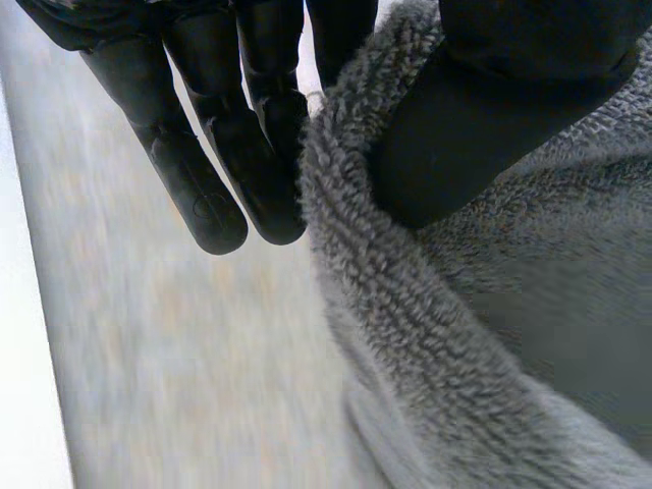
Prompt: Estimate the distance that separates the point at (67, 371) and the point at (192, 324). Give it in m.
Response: 0.192 m

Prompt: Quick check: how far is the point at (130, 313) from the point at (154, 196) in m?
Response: 0.183 m

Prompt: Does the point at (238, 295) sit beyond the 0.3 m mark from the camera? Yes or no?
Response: yes

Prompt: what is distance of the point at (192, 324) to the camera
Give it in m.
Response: 0.595 m

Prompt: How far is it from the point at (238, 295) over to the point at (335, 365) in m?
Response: 0.178 m

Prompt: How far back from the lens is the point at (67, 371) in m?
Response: 0.582 m

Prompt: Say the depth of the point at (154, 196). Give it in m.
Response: 0.624 m

